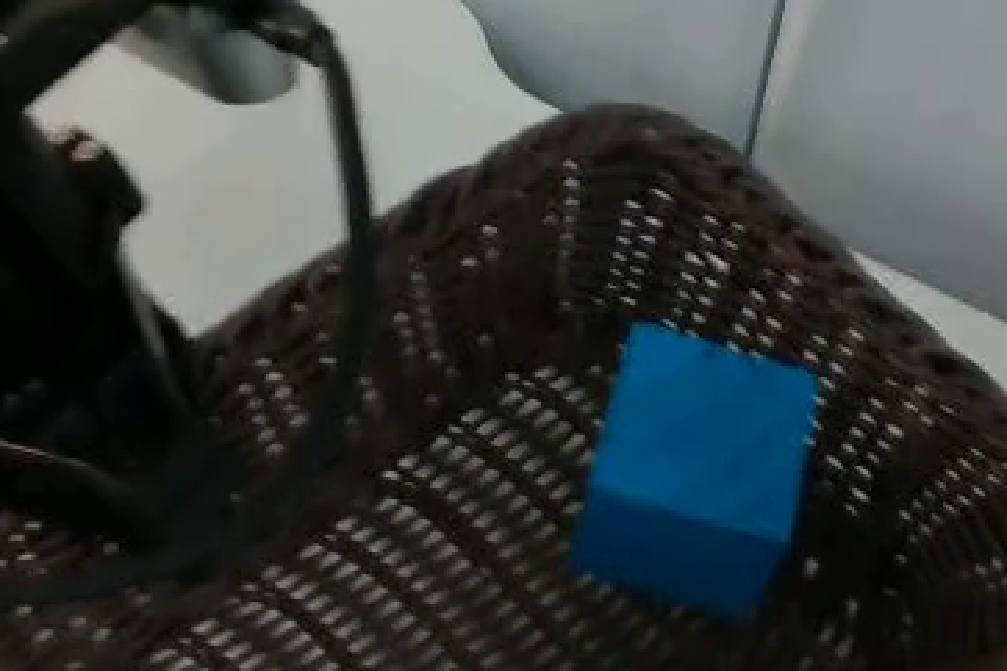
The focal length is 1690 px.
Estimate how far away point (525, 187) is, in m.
0.54
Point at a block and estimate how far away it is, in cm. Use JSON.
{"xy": [692, 500], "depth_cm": 49.6}
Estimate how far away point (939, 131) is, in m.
0.60
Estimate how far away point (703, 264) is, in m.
0.56
